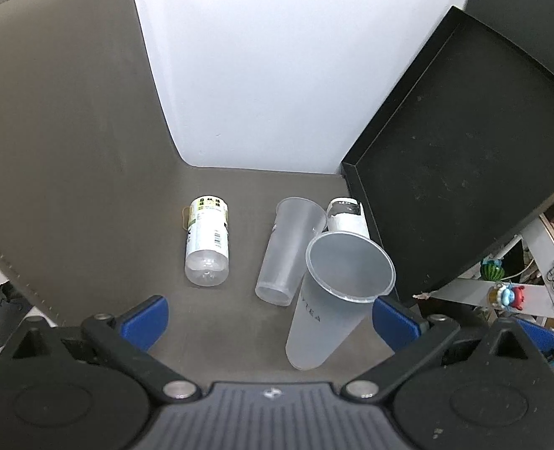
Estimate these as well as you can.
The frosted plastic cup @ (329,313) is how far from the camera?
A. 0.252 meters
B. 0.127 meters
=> A
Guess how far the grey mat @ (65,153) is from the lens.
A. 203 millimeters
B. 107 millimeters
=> A
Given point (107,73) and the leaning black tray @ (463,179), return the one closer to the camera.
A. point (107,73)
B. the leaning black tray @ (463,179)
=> A
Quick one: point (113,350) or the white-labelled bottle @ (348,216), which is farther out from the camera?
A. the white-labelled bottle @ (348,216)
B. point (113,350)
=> A
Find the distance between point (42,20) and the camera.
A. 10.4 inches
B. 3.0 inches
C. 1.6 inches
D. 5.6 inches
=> D
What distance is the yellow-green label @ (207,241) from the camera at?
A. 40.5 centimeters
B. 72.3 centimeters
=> A
